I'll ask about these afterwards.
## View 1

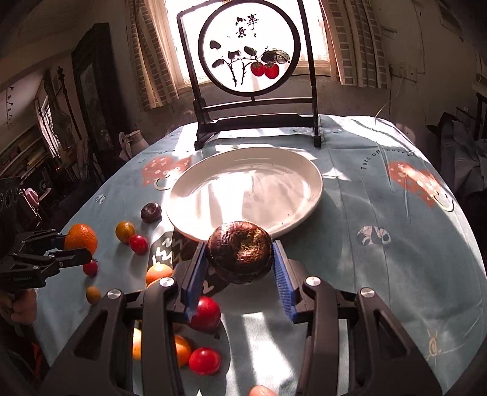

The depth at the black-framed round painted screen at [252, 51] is 37.7 centimeters.
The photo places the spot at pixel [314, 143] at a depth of 43.3 centimeters.
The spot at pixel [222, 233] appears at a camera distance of 11.4 centimeters.
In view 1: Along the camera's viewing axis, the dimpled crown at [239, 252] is 10.7 centimeters out.
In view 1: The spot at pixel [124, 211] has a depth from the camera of 35.4 centimeters.
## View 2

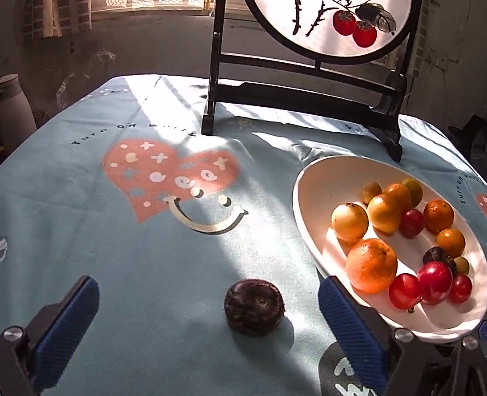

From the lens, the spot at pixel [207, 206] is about 26.8 centimeters away.
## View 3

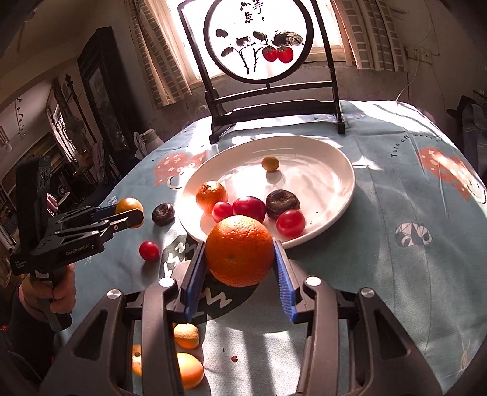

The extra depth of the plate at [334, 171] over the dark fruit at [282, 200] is 3.5 centimeters.
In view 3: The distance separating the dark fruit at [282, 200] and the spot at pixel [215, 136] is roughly 36.8 centimeters.
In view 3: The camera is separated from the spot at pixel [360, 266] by 15.1 centimeters.
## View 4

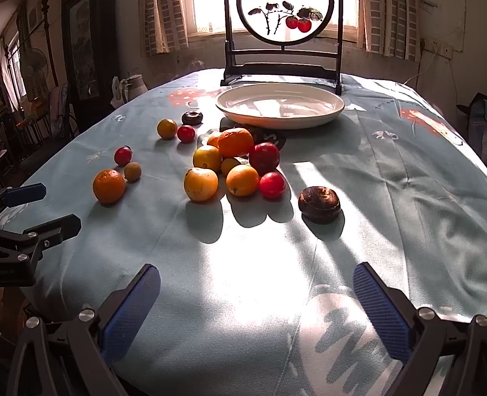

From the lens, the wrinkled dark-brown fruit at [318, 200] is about 21.9 centimeters away.
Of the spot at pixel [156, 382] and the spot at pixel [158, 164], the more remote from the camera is the spot at pixel [158, 164].
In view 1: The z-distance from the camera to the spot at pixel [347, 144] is 39.3 centimeters.
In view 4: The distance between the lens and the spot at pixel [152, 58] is 133.4 centimeters.
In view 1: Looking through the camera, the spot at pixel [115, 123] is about 127.2 centimeters away.
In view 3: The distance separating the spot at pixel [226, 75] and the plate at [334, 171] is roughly 105.7 centimeters.
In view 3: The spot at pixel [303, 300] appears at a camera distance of 6.8 centimeters.
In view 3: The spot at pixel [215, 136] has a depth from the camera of 51.4 centimeters.
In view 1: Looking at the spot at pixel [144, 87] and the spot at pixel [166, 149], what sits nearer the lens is the spot at pixel [166, 149].
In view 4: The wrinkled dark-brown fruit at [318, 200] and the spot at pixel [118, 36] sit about 191.5 centimeters from each other.
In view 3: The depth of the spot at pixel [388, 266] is 13.5 centimeters.
